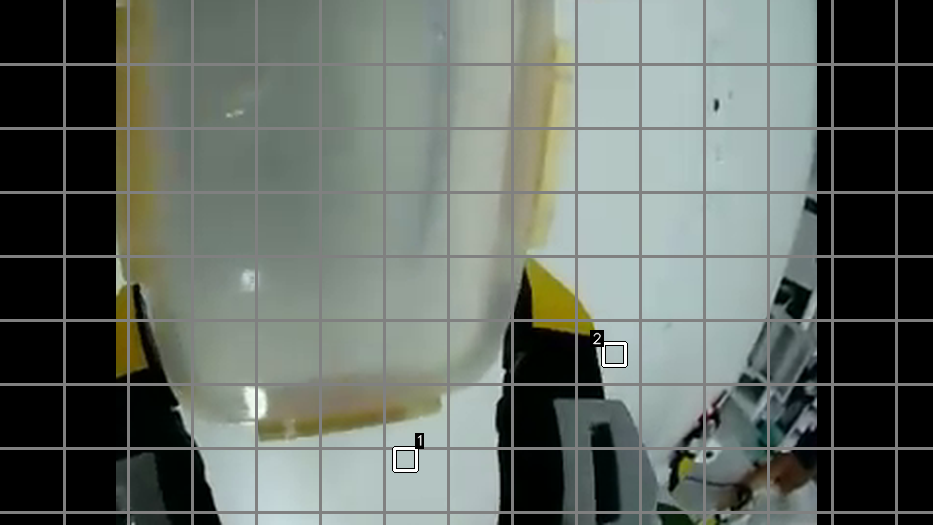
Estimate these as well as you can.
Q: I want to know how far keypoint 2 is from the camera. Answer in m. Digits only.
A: 0.34
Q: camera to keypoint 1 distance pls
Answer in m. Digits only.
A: 0.27
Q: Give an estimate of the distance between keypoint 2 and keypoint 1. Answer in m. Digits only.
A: 0.19
